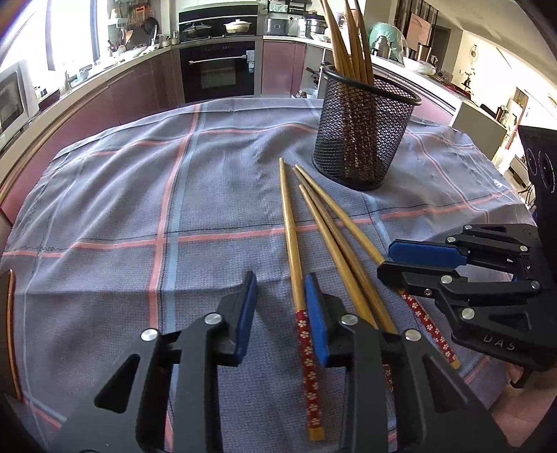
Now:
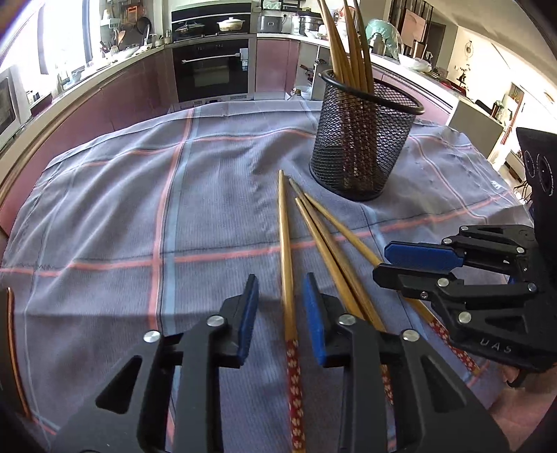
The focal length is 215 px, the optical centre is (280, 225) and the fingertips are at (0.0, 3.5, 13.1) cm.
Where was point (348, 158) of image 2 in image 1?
[349, 147]
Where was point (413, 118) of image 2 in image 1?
[411, 110]
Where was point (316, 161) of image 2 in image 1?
[319, 151]
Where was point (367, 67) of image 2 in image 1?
[367, 63]
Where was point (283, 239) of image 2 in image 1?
[285, 221]
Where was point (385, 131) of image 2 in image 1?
[386, 123]
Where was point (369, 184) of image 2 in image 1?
[370, 174]
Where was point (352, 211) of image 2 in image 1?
[353, 199]
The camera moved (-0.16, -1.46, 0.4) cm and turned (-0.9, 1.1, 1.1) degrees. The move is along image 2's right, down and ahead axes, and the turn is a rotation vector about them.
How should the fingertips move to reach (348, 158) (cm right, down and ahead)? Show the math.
In image 1: (349, 147)
Lens distortion: too large to triangulate
Estimated depth ≈ 16.1 cm
Right of the camera ≈ 5.5 cm
Down from the camera ≈ -5.4 cm
From the fingertips = (right, down, depth) - fingertips = (5.5, -5.4, 16.1) - (0.0, 3.5, 13.1) = (5.5, -8.9, 3.0) cm
Is that point where the fingertips would close? no
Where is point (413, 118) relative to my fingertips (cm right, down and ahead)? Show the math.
In image 1: (411, 110)
Lens distortion: too large to triangulate
Estimated depth ≈ 12.6 cm
Right of the camera ≈ 10.2 cm
Down from the camera ≈ -8.1 cm
From the fingertips = (right, down, depth) - fingertips = (10.2, -8.1, 12.6) - (0.0, 3.5, 13.1) = (10.2, -11.6, -0.5) cm
Is that point where the fingertips would close? no
